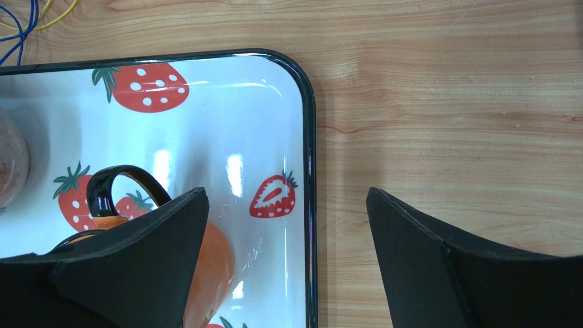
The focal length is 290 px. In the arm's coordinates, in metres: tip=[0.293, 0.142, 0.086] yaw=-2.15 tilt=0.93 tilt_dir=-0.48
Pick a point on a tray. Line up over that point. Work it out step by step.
Tray: pixel (203, 117)
Spot straight below the gripper: (300, 190)
Error right in the image ≈ -0.075 m
Error up in the image ≈ 0.057 m
Image right, in the arm's axes = (cos(yaw), sin(yaw)) = (cos(-2.15), sin(-2.15)) = (-0.547, -0.837)
Image up, in the arm's axes = (-sin(yaw), cos(yaw)) = (0.837, -0.547)
Move = error right × image right + error up × image up = -0.075 × (-0.547, -0.837) + 0.057 × (0.837, -0.547) = (0.089, 0.032) m
Target = tip + move = (0.293, 0.142) + (0.089, 0.032) = (0.382, 0.174) m
Distance to move = √(0.089² + 0.032²) = 0.095 m
Lined up before the move (within 0.02 m)? 0.095 ≥ 0.02, so no
